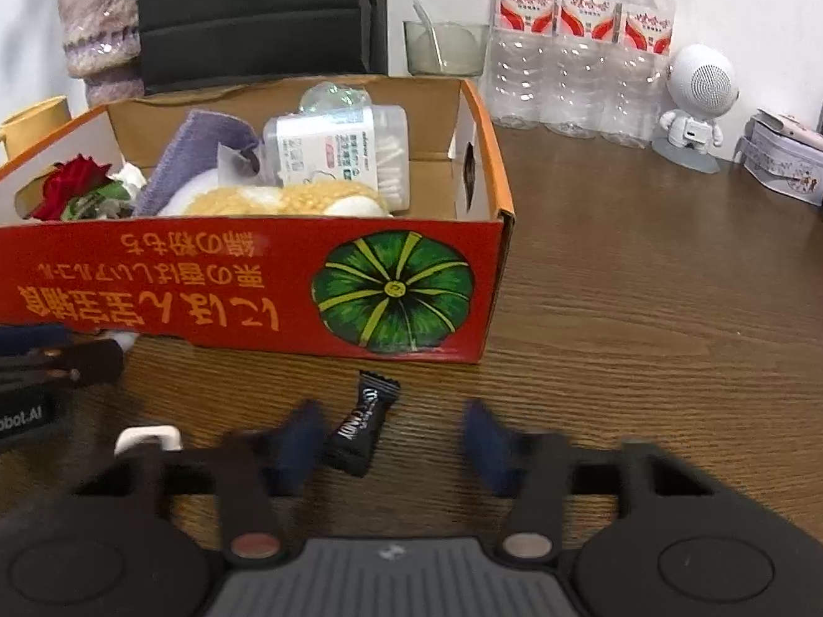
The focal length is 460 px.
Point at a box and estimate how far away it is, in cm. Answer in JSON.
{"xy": [411, 288], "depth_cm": 16.5}
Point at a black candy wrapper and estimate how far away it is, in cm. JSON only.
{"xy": [353, 443], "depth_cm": 15.5}
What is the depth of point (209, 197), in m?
0.194
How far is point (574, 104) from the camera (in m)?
0.428
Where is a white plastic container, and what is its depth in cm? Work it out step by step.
Location: (362, 145)
Opposite edges: (265, 160), (409, 158)
Size in pixels = √((409 - 265)² + (160 - 158)²) = 144 px
Actual size ≈ 8.3 cm
Distance from the camera = focal length × actual size / size in pixels = 460 × 8.3 / 144 = 26.5 cm
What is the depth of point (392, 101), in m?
0.333
